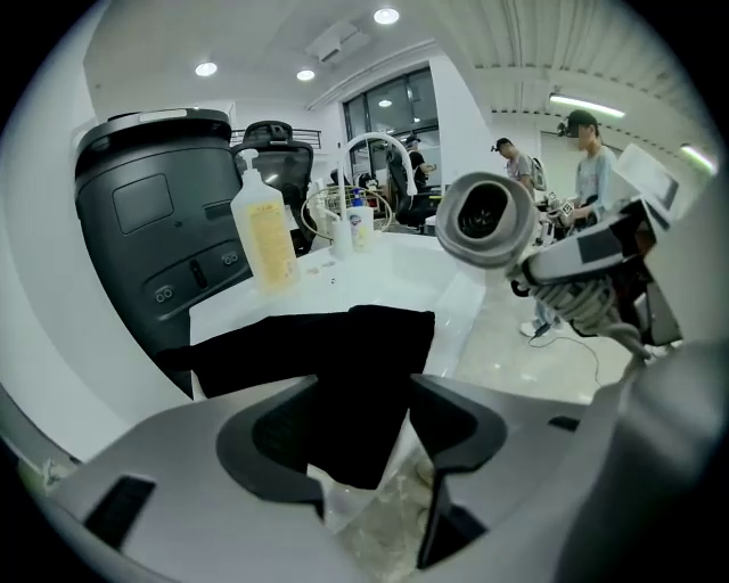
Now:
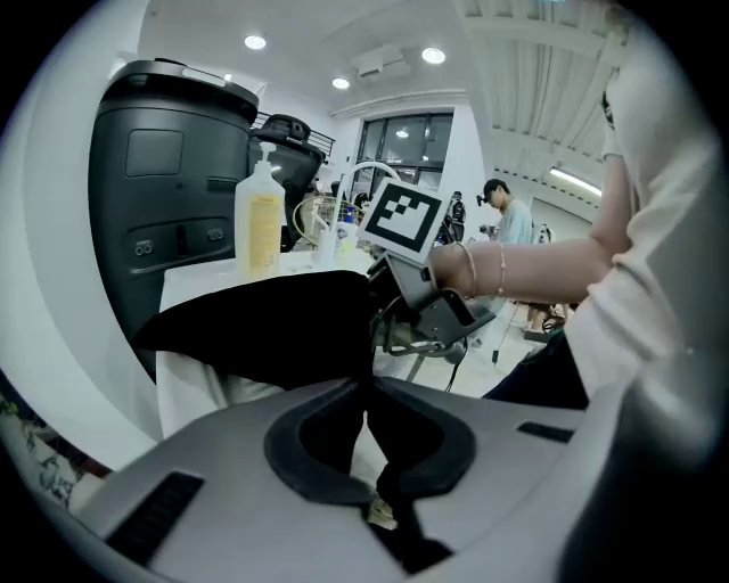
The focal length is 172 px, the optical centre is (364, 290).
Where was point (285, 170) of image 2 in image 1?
[281, 175]
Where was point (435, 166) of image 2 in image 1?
[430, 125]
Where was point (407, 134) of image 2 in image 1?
[390, 102]
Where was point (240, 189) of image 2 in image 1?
[236, 206]
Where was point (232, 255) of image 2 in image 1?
[250, 274]
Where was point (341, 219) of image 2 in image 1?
[349, 205]
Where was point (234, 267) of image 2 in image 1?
[253, 286]
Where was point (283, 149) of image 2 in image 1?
[270, 156]
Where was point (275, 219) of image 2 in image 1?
[280, 225]
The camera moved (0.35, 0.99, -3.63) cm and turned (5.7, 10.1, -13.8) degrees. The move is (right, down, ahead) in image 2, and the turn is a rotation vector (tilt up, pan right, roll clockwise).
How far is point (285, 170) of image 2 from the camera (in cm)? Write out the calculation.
In image 1: (281, 175)
Lens distortion: too large to triangulate
Estimated depth ~ 84.7 cm
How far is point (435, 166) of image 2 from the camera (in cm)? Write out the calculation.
In image 1: (430, 125)
Lens distortion: too large to triangulate
Estimated depth ~ 412.9 cm
